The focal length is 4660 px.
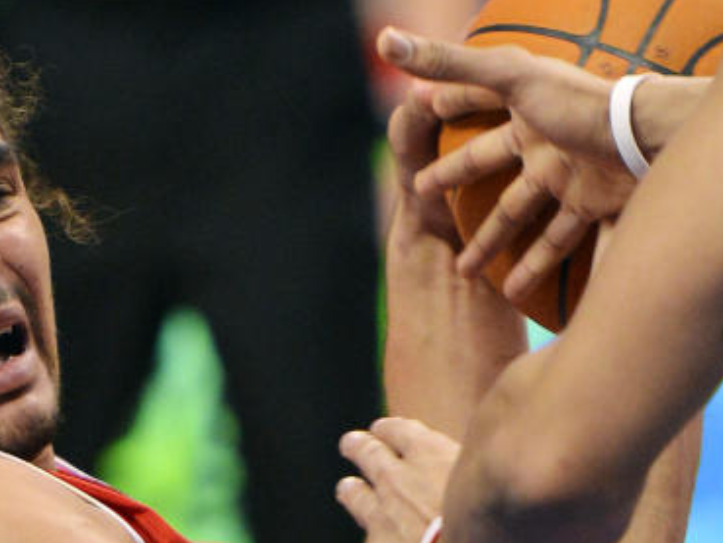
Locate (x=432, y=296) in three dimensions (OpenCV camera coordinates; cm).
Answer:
(8, 3, 503)

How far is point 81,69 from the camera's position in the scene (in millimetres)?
7154

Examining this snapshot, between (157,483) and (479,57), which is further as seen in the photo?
(157,483)

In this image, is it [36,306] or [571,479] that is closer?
[571,479]

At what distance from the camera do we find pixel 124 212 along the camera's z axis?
7087 millimetres

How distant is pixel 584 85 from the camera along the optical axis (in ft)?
13.2

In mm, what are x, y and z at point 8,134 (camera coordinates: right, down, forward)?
(-405, -158, 5353)

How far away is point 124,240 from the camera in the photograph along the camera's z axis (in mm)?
7093

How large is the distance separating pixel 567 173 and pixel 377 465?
1.14ft

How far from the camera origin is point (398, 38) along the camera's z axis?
4.18 meters

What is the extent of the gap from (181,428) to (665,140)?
6.18 metres

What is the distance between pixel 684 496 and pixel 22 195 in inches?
37.7

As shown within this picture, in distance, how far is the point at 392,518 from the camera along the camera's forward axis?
12.9 ft

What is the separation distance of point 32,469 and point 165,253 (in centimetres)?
282

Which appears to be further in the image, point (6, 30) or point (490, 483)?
point (6, 30)

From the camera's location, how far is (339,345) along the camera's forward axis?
7129mm

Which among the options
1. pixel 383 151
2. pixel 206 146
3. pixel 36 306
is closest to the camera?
pixel 36 306

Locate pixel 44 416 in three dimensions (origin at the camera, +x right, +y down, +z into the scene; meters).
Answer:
(-0.33, 0.15, 4.87)

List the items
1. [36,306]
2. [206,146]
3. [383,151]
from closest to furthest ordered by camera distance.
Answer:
[36,306] < [206,146] < [383,151]

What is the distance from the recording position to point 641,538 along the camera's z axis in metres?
4.44

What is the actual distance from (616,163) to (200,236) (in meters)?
3.07

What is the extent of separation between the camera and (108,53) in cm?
716

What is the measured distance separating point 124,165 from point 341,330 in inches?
16.4
